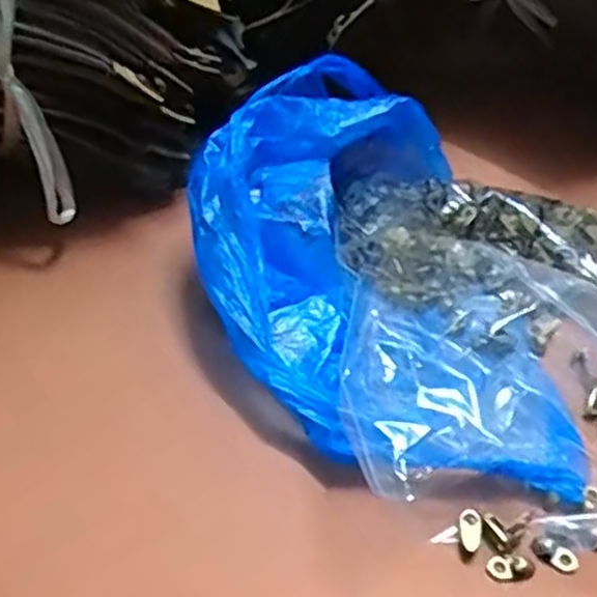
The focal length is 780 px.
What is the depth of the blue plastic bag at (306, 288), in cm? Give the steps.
Edge pixels: (335, 54), (540, 490)
Real size ≈ 23.3 cm
Apparent size = √((540 − 335)² + (490 − 54)²) = 482 px
Depth = focal length × real size / apparent size = 780 × 23.3 / 482 = 37.7 cm
